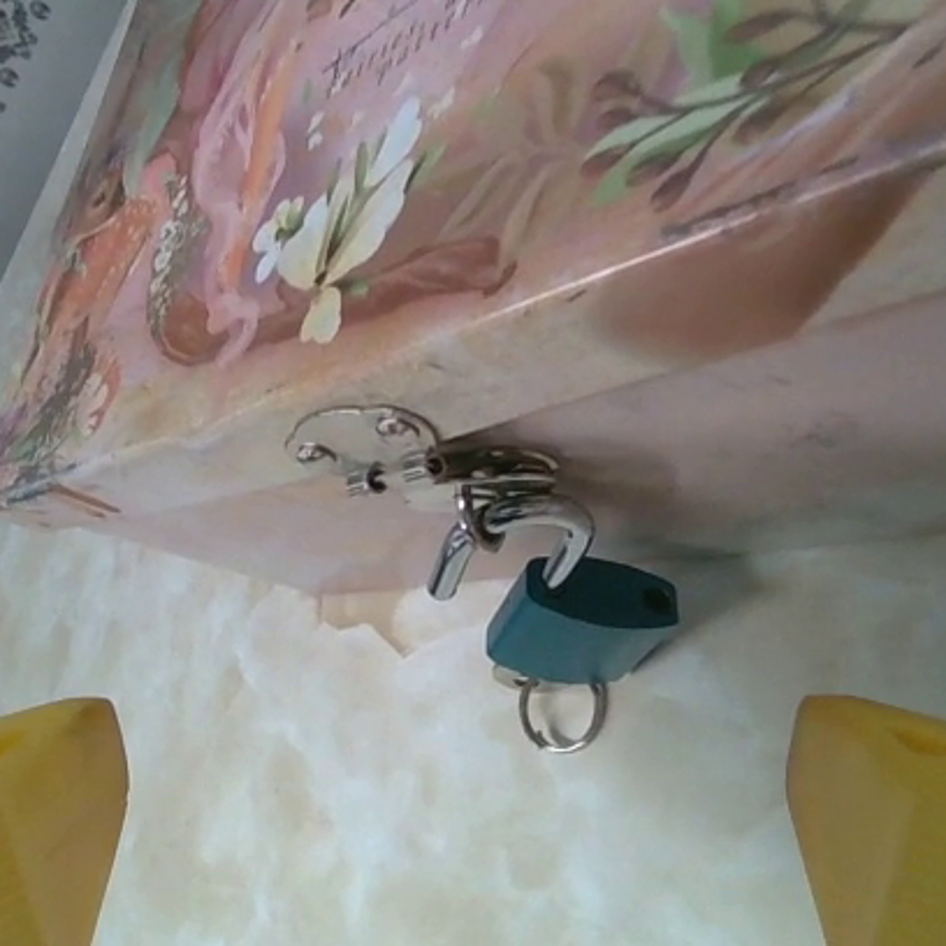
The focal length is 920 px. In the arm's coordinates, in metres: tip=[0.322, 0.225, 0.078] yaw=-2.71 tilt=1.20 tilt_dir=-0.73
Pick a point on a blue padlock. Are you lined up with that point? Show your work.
Blue padlock: at (585, 624)
Going straight down, the gripper lands at: (778, 815)
Error right in the picture ~ -0.013 m
Error up in the picture ~ 0.026 m
Picture right, in the arm's axes = (cos(yaw), sin(yaw)) = (cos(-2.71), sin(-2.71)) = (-0.908, -0.418)
Picture up, in the arm's axes = (-sin(yaw), cos(yaw)) = (0.418, -0.908)
Move = error right * picture right + error up * picture up = -0.013 * (-0.908, -0.418) + 0.026 * (0.418, -0.908) = (0.023, -0.018) m
Target = tip + move = (0.322, 0.225) + (0.023, -0.018) = (0.345, 0.207) m
Distance to move = sqrt(0.023**2 + (-0.018)**2) = 0.029 m
Lined up (within 0.02 m)? 0.029 >= 0.02, so no
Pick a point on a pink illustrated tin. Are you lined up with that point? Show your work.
Pink illustrated tin: at (638, 68)
Going straight down, the gripper lands at: (778, 815)
Error right in the picture ~ 0.045 m, after correcting for the viewing angle (in raw pixels, the point is left of the landing spot)
Error up in the picture ~ 0.047 m
Picture right, in the arm's axes = (cos(yaw), sin(yaw)) = (cos(-2.71), sin(-2.71)) = (-0.908, -0.418)
Picture up, in the arm's axes = (-sin(yaw), cos(yaw)) = (0.418, -0.908)
Move = error right * picture right + error up * picture up = 0.045 * (-0.908, -0.418) + 0.047 * (0.418, -0.908) = (-0.021, -0.061) m
Target = tip + move = (0.322, 0.225) + (-0.021, -0.061) = (0.301, 0.164) m
Distance to move = sqrt((-0.021)**2 + (-0.061)**2) = 0.065 m
Lined up (within 0.02 m)? 0.065 >= 0.02, so no
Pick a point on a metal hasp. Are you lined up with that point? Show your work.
Metal hasp: at (383, 455)
Going straight down, the gripper lands at: (778, 815)
Error right in the picture ~ -0.008 m
Error up in the picture ~ 0.036 m
Picture right, in the arm's axes = (cos(yaw), sin(yaw)) = (cos(-2.71), sin(-2.71)) = (-0.908, -0.418)
Picture up, in the arm's axes = (-sin(yaw), cos(yaw)) = (0.418, -0.908)
Move = error right * picture right + error up * picture up = -0.008 * (-0.908, -0.418) + 0.036 * (0.418, -0.908) = (0.022, -0.029) m
Target = tip + move = (0.322, 0.225) + (0.022, -0.029) = (0.344, 0.196) m
Distance to move = sqrt(0.022**2 + (-0.029)**2) = 0.036 m
Lined up (within 0.02 m)? 0.036 >= 0.02, so no
